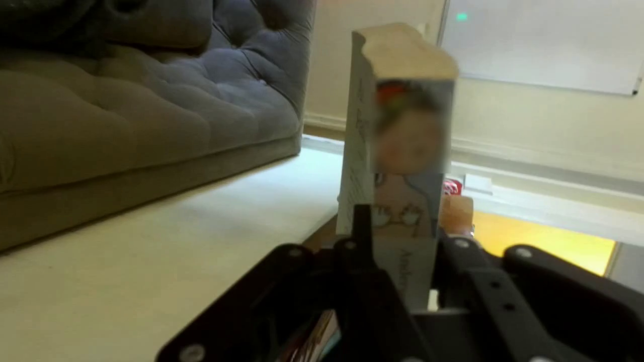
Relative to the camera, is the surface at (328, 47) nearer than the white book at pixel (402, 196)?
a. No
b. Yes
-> a.
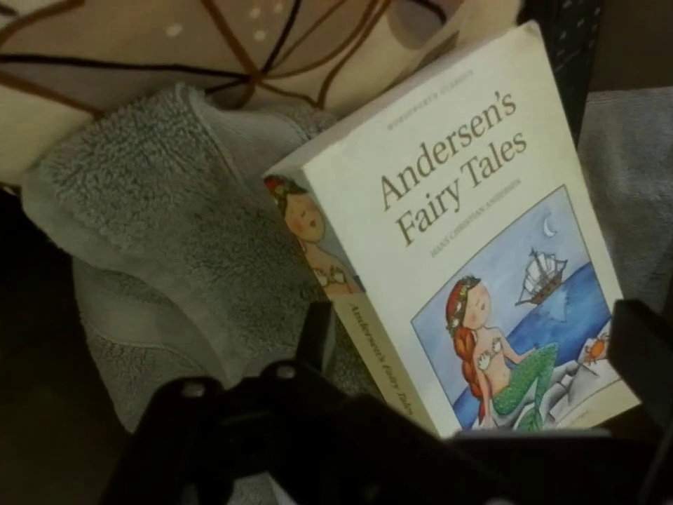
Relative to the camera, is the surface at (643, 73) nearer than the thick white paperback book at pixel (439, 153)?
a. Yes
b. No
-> b.
